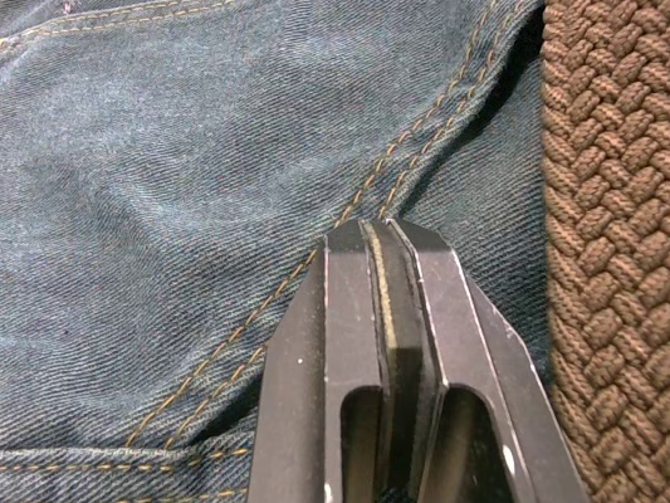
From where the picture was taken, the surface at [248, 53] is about 13.6 cm away.
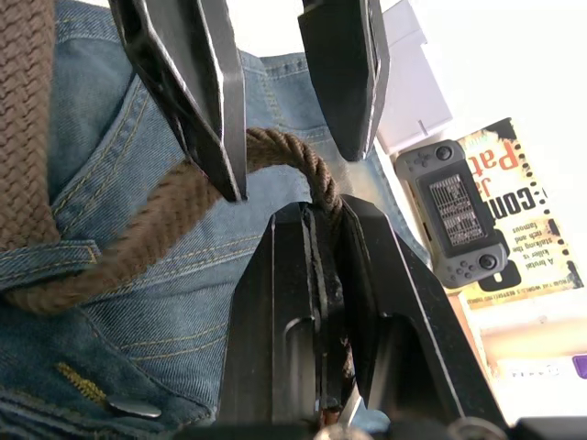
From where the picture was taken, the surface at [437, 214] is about 54.6 cm away.
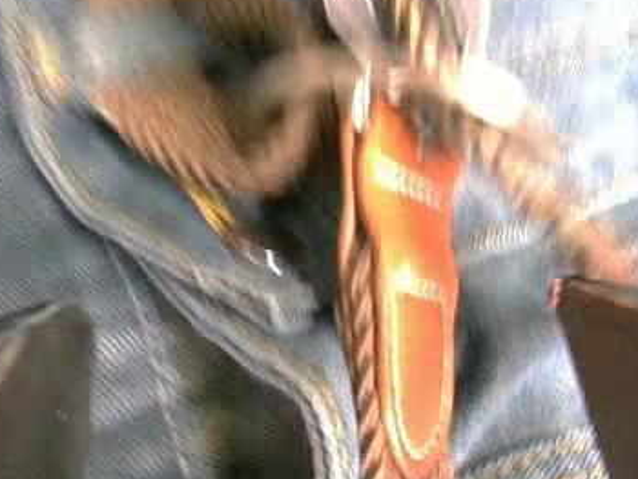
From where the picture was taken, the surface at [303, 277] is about 10.6 cm away.
